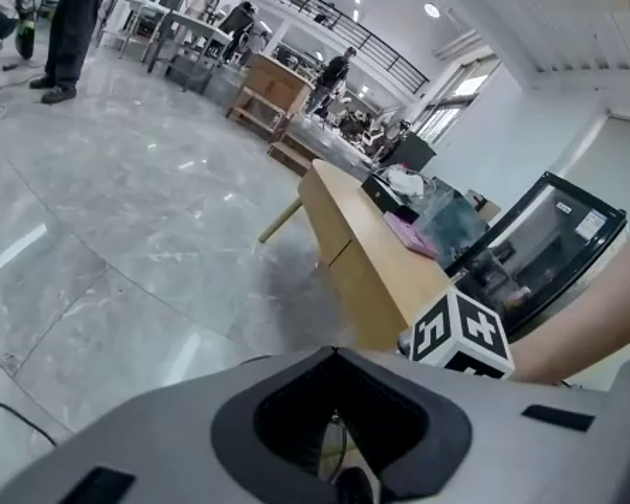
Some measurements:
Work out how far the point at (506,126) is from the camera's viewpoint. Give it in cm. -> 175.9 centimeters.
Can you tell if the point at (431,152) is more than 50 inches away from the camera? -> Yes.
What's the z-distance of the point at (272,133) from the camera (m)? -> 2.112 meters.
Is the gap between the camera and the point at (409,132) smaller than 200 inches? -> Yes.
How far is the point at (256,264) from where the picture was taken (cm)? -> 88.6 centimeters.
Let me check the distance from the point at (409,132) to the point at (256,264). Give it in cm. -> 277.1 centimeters.
